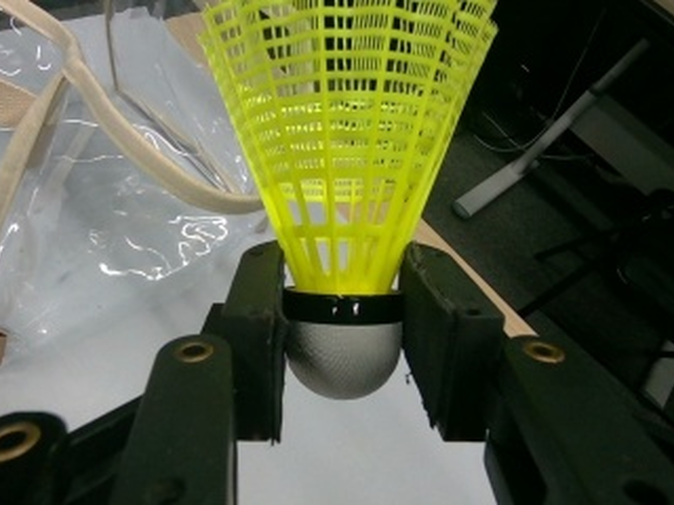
- The spot at pixel (93, 219) nearer to the lens than the spot at pixel (9, 320)? (yes/no)
- no
- Find the real distance, not the image one, between the spot at pixel (9, 320) and the spot at pixel (60, 295).
- The estimated distance from the spot at pixel (60, 295) to the spot at pixel (9, 320) is 0.034m.
- The spot at pixel (571, 175) or the spot at pixel (262, 341): which one is farther away from the camera?
- Out of the spot at pixel (571, 175) and the spot at pixel (262, 341), the one further from the camera is the spot at pixel (571, 175).
